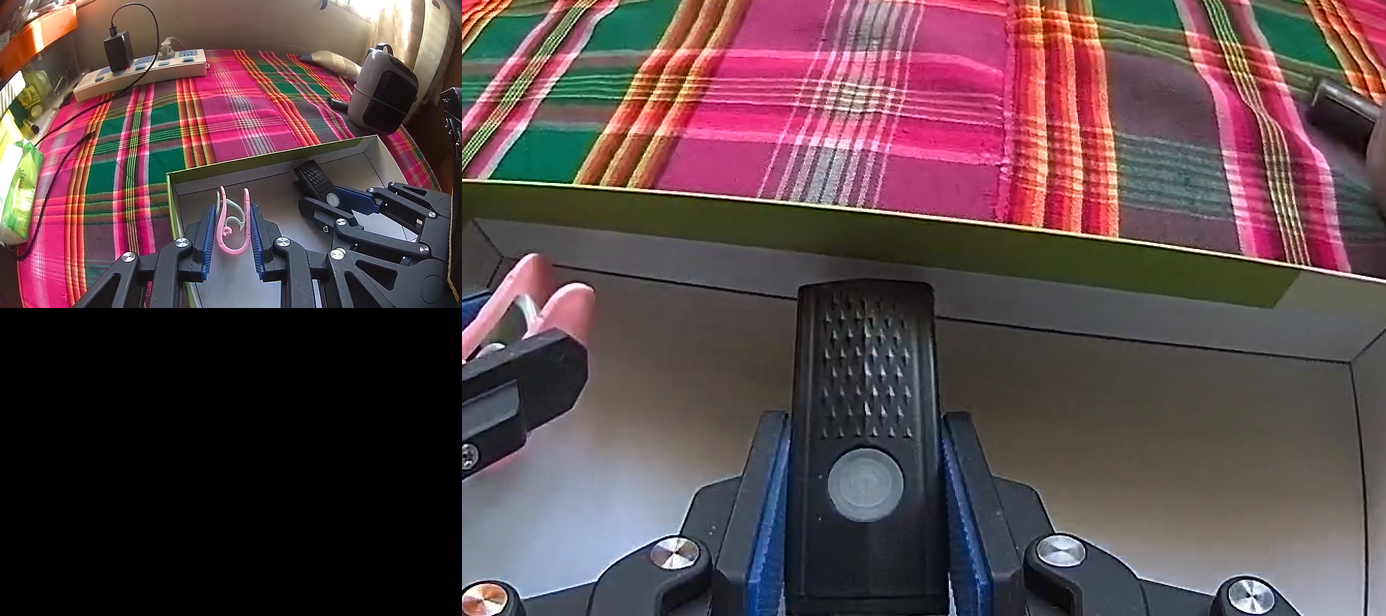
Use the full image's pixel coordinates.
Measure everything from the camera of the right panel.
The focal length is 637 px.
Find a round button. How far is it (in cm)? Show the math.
Pixel: (865, 487)
Edge pixels: (838, 512), (893, 458)
Size in the image = √((893 − 838)² + (512 − 458)²) = 77 px
Actual size ≈ 1.3 cm
Depth = focal length × actual size ÷ size in the image = 637 × 1.3 ÷ 77 = 10.8 cm
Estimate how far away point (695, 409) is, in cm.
13.5
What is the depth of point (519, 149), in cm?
19.2
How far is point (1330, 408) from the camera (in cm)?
11.9
